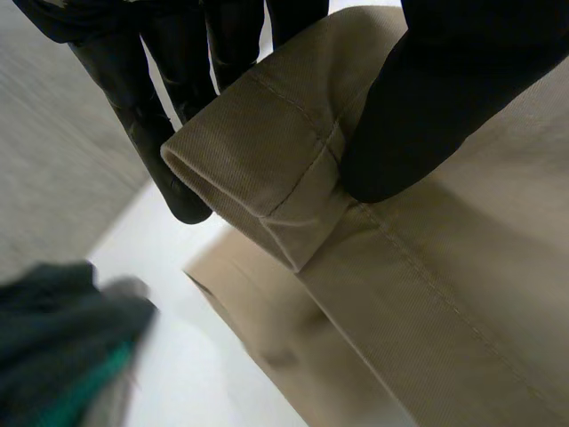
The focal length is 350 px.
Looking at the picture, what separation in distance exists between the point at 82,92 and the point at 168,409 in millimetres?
563

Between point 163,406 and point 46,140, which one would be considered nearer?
point 163,406

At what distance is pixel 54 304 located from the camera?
1.052 feet

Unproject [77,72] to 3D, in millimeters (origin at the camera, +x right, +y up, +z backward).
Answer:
(-360, 250, -600)

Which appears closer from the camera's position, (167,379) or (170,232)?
(167,379)

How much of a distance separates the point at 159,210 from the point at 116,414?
0.33 metres

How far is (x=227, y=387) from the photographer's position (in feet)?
0.84

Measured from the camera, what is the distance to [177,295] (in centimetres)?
36.9

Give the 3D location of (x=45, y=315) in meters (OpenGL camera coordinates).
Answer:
(-0.187, -0.077, -0.270)

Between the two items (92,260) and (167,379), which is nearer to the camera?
(167,379)

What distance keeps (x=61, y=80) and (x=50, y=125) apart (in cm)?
8.0

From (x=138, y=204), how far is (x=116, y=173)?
0.236 feet

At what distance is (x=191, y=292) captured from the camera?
35.8cm

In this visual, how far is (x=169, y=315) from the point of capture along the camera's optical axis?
355mm

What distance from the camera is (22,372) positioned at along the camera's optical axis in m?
0.25

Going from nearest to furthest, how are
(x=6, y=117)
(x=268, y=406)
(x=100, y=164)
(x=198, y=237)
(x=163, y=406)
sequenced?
(x=268, y=406) < (x=163, y=406) < (x=198, y=237) < (x=6, y=117) < (x=100, y=164)

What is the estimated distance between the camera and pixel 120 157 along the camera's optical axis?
660 mm

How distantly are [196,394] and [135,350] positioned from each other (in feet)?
0.35

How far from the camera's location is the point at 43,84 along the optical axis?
571mm

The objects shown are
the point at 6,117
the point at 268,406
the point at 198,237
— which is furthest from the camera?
the point at 6,117

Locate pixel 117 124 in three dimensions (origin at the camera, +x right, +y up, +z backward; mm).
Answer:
(-314, 172, -650)

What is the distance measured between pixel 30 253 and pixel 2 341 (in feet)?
1.37

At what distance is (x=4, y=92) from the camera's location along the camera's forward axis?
0.54 m
